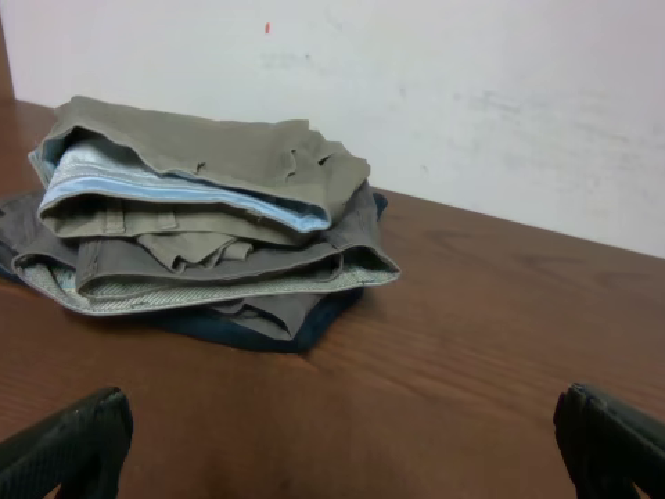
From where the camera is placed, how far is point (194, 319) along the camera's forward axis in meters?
0.312

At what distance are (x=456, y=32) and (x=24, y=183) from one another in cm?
48.4

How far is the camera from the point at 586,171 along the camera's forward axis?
557mm

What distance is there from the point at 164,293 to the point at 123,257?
0.033 meters

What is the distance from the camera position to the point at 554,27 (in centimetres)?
47.9

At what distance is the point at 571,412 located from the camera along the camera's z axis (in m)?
0.088

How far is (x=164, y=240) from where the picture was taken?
0.275 metres

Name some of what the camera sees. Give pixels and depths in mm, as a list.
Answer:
- white wall (524,97): 521 mm

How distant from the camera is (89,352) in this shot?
0.987 feet

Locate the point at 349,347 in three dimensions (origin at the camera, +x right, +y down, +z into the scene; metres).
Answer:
(0.014, 0.076, 0.349)

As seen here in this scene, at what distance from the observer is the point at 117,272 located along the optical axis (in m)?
0.263

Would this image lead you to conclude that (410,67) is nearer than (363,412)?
No

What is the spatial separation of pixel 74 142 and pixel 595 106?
532mm

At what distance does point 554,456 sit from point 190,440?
0.776 ft

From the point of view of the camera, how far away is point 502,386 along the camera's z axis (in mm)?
342

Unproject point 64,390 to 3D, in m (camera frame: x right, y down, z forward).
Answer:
(-0.162, 0.085, 0.274)

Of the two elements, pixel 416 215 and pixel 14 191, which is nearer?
pixel 14 191

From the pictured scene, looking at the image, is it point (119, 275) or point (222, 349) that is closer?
point (119, 275)
